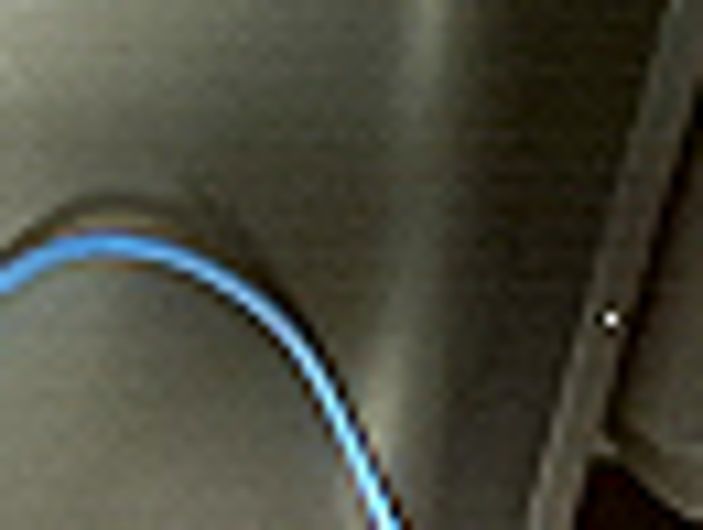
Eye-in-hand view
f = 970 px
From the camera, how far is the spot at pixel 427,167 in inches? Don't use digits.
eight inches

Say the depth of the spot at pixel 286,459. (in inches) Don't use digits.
eight inches

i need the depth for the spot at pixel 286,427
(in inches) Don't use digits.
eight inches

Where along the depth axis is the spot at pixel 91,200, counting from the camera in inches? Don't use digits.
seven inches

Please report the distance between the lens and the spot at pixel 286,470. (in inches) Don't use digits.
eight inches

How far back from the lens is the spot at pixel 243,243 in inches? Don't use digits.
eight inches

